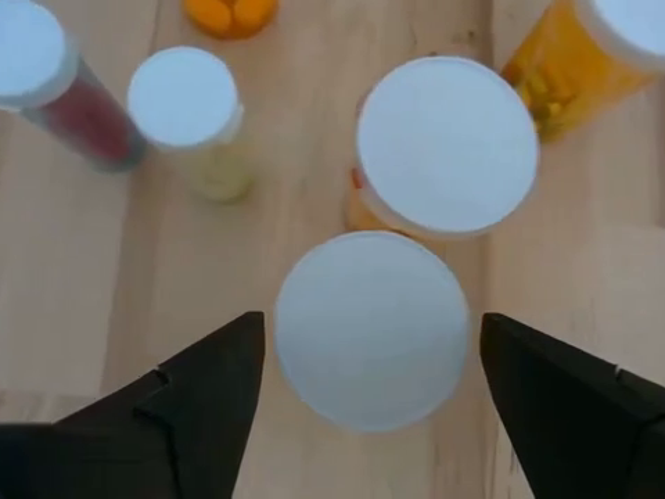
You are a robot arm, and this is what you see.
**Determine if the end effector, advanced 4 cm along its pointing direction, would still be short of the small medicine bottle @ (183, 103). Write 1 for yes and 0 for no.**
0

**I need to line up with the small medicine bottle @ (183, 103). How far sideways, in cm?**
4.8 cm to the left, approximately.

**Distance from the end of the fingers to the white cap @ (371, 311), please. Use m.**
The gap is 0.010 m.

